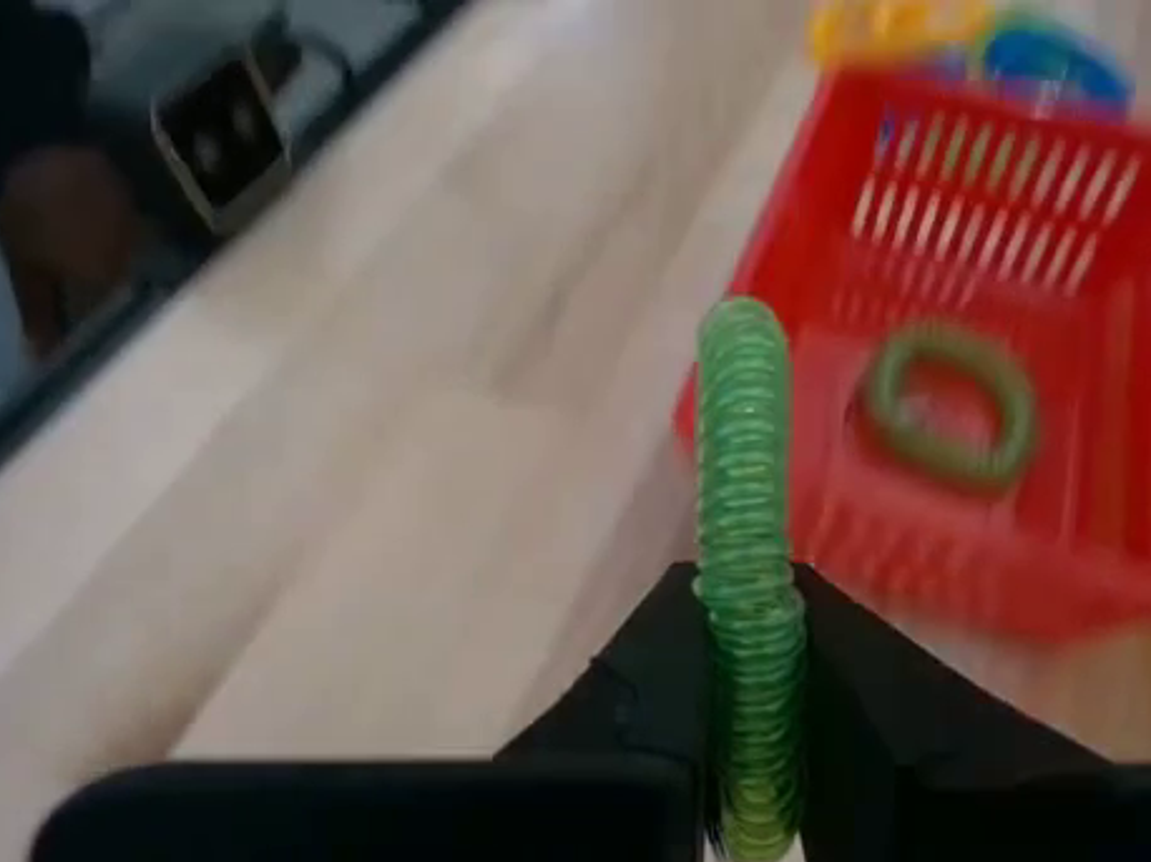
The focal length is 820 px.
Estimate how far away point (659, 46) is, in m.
0.333
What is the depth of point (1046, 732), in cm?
6.2
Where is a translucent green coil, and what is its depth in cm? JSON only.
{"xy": [745, 378], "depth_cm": 9.3}
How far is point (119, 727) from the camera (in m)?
0.174
